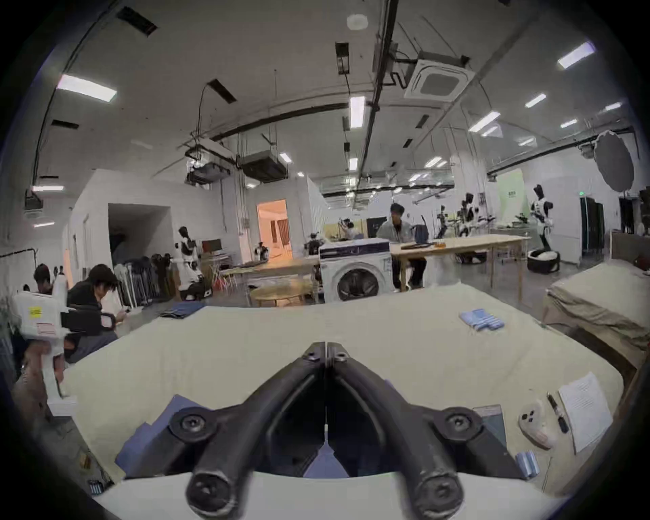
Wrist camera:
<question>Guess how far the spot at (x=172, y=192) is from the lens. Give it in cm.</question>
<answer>395.0</answer>
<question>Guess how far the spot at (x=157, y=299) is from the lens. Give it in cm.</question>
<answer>356.1</answer>
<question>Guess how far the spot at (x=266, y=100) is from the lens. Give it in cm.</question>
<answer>428.9</answer>
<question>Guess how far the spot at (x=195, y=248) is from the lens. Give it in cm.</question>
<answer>359.3</answer>
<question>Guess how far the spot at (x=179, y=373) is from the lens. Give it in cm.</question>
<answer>46.4</answer>
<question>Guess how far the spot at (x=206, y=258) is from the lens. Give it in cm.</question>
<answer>474.9</answer>
